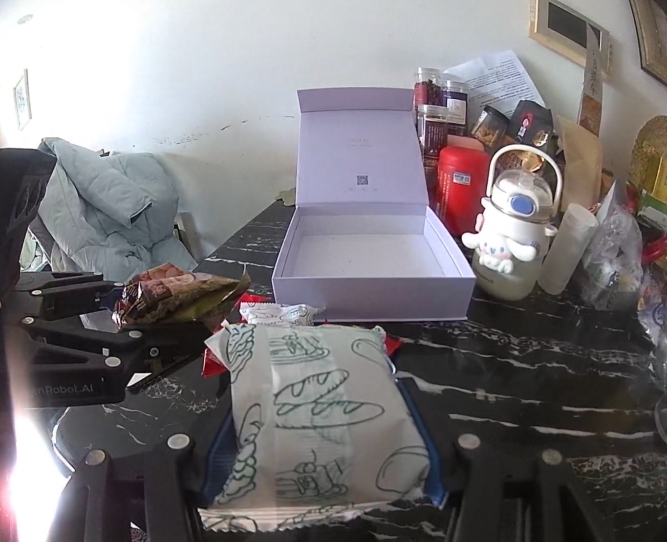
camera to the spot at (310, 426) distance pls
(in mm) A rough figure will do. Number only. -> 66
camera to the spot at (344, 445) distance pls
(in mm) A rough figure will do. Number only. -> 65
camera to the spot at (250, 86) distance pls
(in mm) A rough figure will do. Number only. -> 680
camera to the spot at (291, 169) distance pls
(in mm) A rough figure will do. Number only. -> 785
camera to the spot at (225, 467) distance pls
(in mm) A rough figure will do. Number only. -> 62
